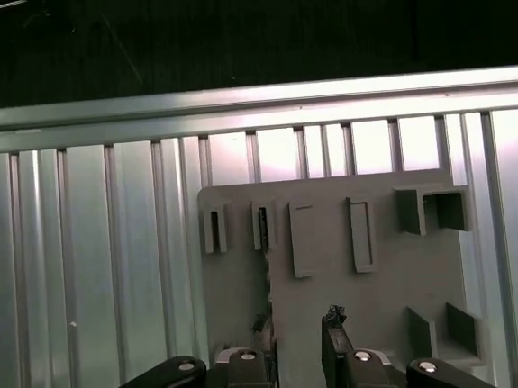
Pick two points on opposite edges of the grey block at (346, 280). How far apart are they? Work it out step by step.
Real span ≈ 20.8 cm
Opposite edges: (205, 292), (461, 271)
Span in pixels = √((461 - 205)² + (292 - 271)²) = 257 px
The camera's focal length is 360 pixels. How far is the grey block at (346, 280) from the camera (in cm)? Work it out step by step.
Distance = focal length · real span / span in pixels = 360 · 20.8 / 257 = 29.1 cm
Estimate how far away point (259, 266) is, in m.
0.285
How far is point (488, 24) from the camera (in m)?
1.125
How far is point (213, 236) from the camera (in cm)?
26.9
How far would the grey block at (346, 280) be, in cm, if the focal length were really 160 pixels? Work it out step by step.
Distance = focal length · real span / span in pixels = 160 · 20.8 / 257 = 12.9 cm
